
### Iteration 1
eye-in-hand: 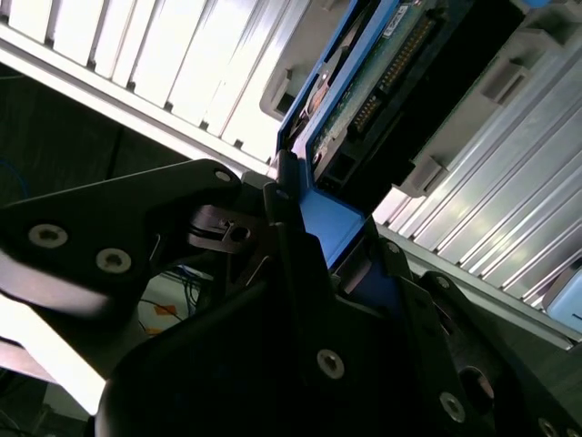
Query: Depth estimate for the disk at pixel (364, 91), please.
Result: approximately 12.9 centimetres

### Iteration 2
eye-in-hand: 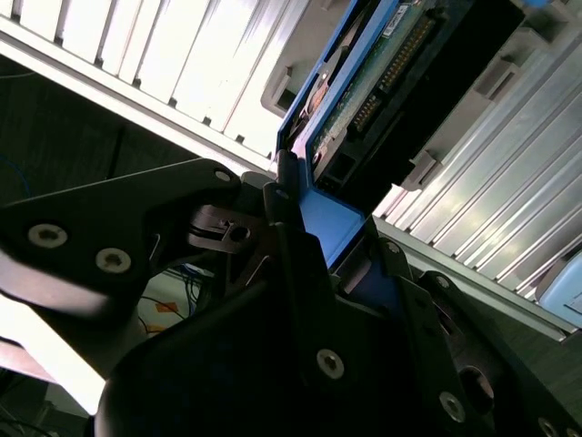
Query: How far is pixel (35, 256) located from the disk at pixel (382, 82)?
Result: approximately 11.0 centimetres
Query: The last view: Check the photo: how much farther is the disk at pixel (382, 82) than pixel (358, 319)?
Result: approximately 3.5 centimetres
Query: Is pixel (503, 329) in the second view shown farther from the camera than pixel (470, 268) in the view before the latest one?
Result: yes

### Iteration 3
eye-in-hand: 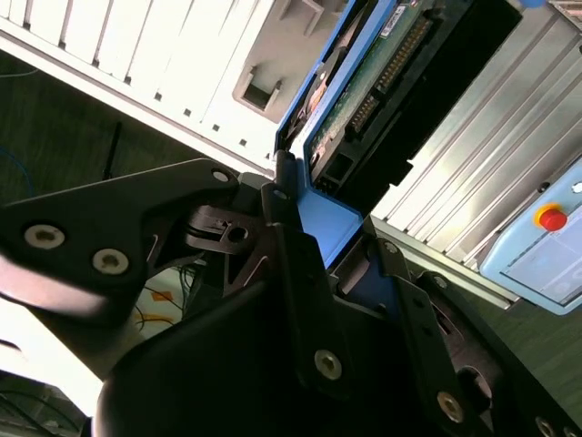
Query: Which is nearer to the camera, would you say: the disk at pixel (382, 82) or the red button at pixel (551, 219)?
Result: the disk
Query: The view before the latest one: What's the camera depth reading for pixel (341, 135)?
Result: approximately 13.2 centimetres
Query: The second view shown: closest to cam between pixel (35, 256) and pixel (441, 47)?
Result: pixel (35, 256)

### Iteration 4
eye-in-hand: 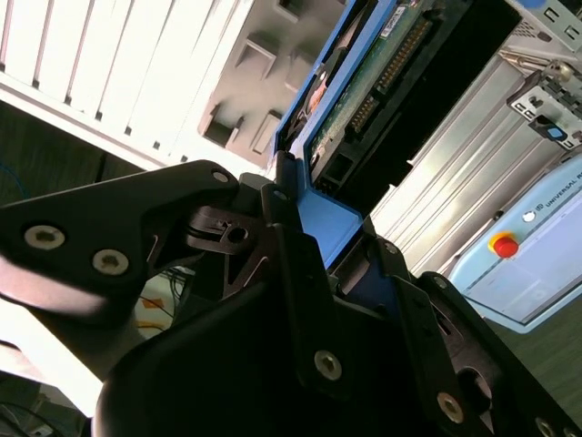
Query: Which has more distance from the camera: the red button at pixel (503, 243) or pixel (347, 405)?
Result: the red button at pixel (503, 243)
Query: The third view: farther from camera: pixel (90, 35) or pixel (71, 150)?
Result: pixel (71, 150)
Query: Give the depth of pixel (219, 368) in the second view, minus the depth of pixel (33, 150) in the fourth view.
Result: -128.6 centimetres
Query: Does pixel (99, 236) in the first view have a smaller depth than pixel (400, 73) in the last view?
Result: yes
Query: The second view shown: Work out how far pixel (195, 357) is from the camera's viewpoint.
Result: approximately 6.2 centimetres
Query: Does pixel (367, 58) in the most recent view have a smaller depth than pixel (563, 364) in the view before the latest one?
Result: yes
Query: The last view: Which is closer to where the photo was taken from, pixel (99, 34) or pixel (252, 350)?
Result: pixel (252, 350)
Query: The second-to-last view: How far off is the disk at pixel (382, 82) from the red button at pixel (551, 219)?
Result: approximately 46.8 centimetres
